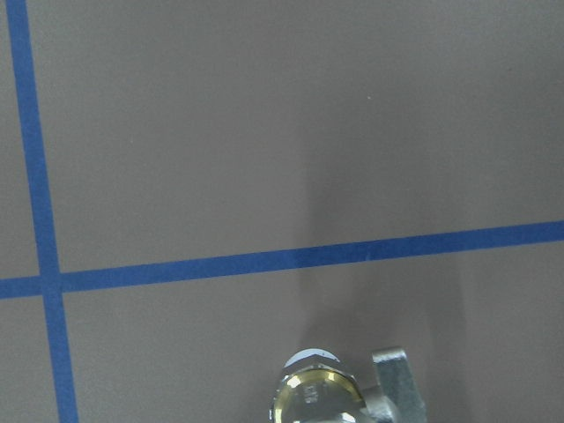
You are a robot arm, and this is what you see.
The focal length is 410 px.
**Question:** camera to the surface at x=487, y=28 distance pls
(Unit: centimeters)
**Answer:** 20.2 centimeters

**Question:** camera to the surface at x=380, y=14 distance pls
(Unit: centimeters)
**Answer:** 20.2 centimeters

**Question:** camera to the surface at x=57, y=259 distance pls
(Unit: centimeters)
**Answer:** 20.7 centimeters

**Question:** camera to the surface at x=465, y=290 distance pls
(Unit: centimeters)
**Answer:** 20.8 centimeters

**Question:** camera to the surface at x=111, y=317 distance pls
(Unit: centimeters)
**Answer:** 20.9 centimeters

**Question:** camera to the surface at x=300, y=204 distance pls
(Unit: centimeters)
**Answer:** 20.6 centimeters

